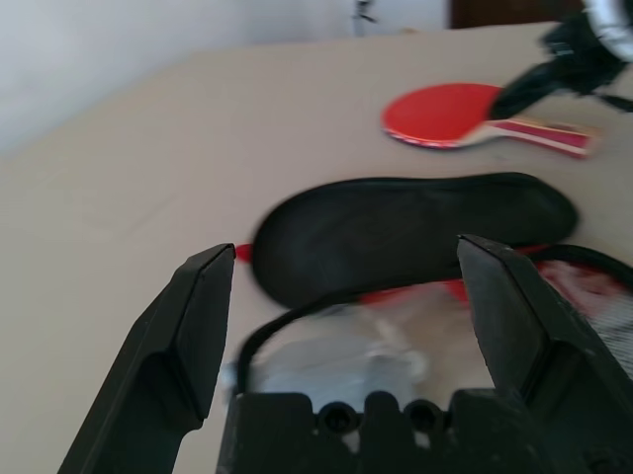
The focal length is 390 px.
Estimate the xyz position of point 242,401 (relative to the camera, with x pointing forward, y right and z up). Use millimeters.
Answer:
(65, -12, -27)

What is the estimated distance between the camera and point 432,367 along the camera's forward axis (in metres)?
0.243

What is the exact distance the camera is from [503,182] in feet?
1.175

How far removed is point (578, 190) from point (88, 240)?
485 mm

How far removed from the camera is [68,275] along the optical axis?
378 mm

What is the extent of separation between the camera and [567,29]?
32.8 cm

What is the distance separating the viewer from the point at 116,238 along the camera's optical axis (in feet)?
1.353

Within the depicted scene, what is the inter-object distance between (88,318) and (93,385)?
73 millimetres

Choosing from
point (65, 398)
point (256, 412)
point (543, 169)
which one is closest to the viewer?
point (256, 412)

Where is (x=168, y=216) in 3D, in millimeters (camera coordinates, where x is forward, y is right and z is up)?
(426, -162, 24)

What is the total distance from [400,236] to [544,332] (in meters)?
0.263

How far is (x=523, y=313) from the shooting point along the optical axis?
8.2cm

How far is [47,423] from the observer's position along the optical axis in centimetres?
26.0

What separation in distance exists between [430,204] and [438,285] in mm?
102

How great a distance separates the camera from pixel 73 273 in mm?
379

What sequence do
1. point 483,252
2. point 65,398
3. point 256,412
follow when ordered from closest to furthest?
point 256,412 < point 483,252 < point 65,398

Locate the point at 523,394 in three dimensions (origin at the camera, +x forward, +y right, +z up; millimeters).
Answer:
(81, 43, -32)

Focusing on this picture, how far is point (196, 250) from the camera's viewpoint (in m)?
0.373

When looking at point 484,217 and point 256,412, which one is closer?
point 256,412

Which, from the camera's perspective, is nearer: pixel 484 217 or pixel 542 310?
pixel 542 310

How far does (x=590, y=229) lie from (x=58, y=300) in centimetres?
45.6

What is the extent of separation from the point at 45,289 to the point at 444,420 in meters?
0.413
